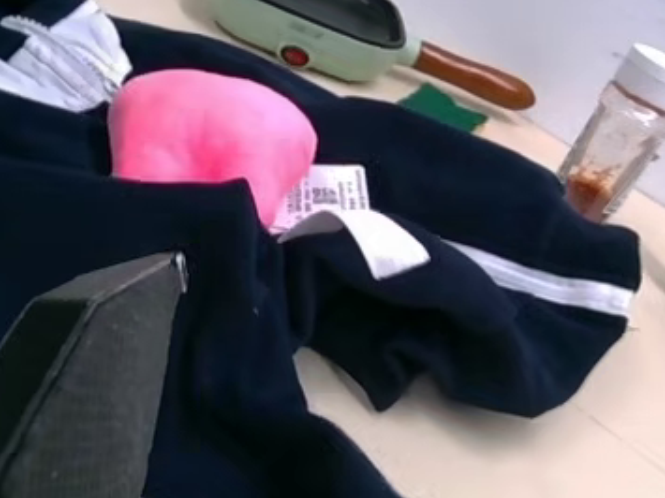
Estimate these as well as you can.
Is the spot at (225, 263) in excess of 7.1 inches from the lens? -> Yes
Is the white paper tag at (323, 191) in excess of 20 inches from the lens? -> No
Is the spot at (366, 229) in excess of 27 inches from the lens? -> No
Is the spot at (263, 45) in excess of 10 inches from the lens? -> Yes
Is the spot at (118, 34) in excess of 8 inches from the lens? -> Yes
Is the spot at (356, 367) in excess of 7 inches from the lens? -> Yes
I want to know how far the spot at (98, 377) is from the camera. I need it in inches. -> About 2.9 inches
Find the real distance, not the image one, between the white paper tag at (323, 191) and the spot at (118, 34). I need it in inches. -> About 5.5 inches
